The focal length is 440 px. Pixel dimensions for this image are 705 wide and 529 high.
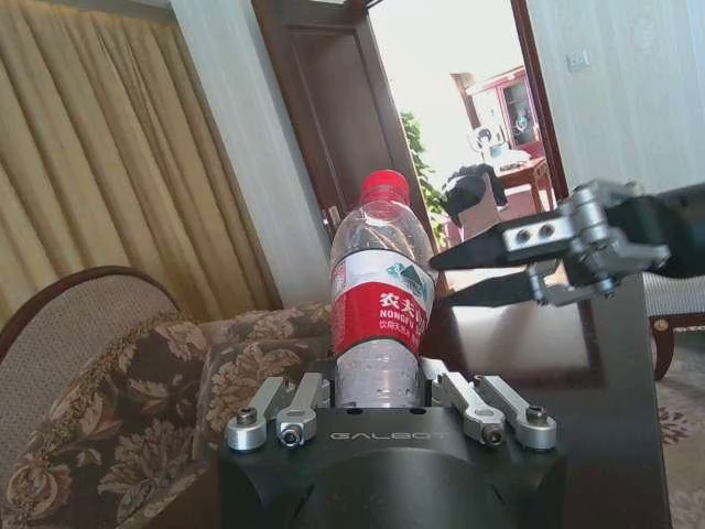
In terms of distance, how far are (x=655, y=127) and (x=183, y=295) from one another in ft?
8.105

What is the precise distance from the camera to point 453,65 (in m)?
2.627

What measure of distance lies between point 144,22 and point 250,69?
98.1 cm

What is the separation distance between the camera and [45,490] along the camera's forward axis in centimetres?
108.9

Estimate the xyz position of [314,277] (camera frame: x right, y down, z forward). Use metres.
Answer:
(-0.214, 0.039, 2.341)

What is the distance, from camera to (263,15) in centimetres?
196.1

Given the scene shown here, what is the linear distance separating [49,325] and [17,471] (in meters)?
0.467

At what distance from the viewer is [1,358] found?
131.4 cm

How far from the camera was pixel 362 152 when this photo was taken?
235.9 cm

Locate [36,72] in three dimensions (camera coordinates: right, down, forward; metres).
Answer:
(-1.498, -0.933, 2.034)

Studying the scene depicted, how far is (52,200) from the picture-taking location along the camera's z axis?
199.8cm

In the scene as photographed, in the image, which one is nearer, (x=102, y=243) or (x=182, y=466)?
(x=182, y=466)

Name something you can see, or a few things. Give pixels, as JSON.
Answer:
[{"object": "bottle", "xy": [380, 298]}]

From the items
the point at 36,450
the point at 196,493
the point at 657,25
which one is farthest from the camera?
the point at 657,25

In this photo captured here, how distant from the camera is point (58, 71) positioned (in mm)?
2117

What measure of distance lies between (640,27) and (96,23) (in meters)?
2.638

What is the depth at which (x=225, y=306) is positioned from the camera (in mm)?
2689

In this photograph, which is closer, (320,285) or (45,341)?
(45,341)
